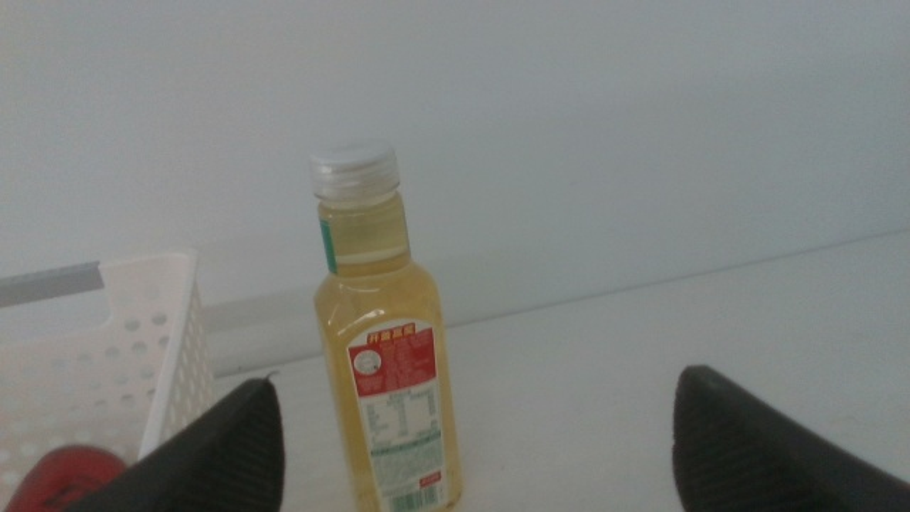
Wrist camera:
[request] If the gripper were to line up with the dustbin at pixel [135, 342], would it shift left or right? Answer in JSON.
[reply] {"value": "left"}
[request] Determine how far the end effector tips are from the can at pixel [57, 477]. Report lengths in millimetres. Answer in JSON.
[reply] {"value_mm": 294}
[request] Does the TCP fall short of the juice bottle at pixel [387, 361] after 400mm along its heading? Answer in JSON.
[reply] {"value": false}
[request] left shift needed to align gripper with the juice bottle at pixel [387, 361]? Answer in JSON.
[reply] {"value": true}
[request] How far ahead of the fingertips, along the approach axis, is the dustbin at pixel [135, 342] (millimetres)? Answer in JSON.
[reply] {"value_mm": 240}
